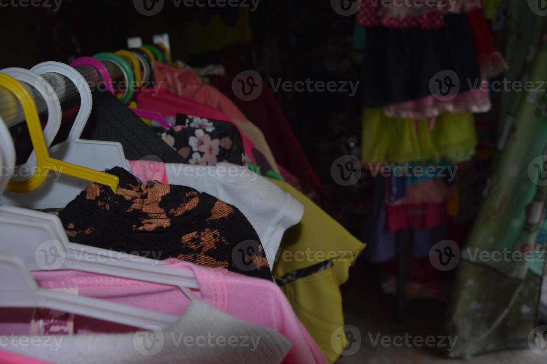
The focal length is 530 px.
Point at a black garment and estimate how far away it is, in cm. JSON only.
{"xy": [165, 224], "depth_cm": 57.2}
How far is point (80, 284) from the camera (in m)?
0.52
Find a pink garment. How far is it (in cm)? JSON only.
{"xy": [187, 108], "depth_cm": 91.5}
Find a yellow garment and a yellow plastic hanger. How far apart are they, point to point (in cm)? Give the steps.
Yellow garment: at (417, 138), depth ~ 138.4 cm
Yellow plastic hanger: at (134, 64), depth ~ 84.3 cm
Gap in the image plane ~ 60.4 cm
Depth gap = 138.4 - 84.3 = 54.1 cm
Total distance = sqrt(gap in the image plane**2 + depth gap**2) = sqrt(60.4**2 + 54.1**2) = 81.1 cm
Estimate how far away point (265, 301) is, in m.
0.54
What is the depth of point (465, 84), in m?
1.25
